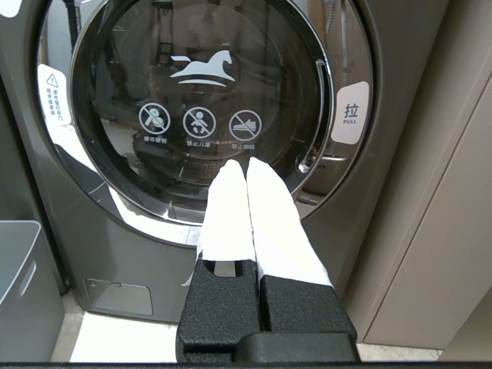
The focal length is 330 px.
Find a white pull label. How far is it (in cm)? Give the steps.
Position in the image: (353, 94)
Opposite edges: (346, 143), (355, 83)
Apparent span = √((355 − 346)² + (143 − 83)²) = 61 px
Real span ≈ 9.5 cm
Distance = focal length × real span / apparent span = 330 × 9.5 / 61 = 51.4 cm
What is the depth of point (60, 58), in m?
0.504
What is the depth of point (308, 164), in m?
0.572
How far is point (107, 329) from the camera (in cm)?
84.6
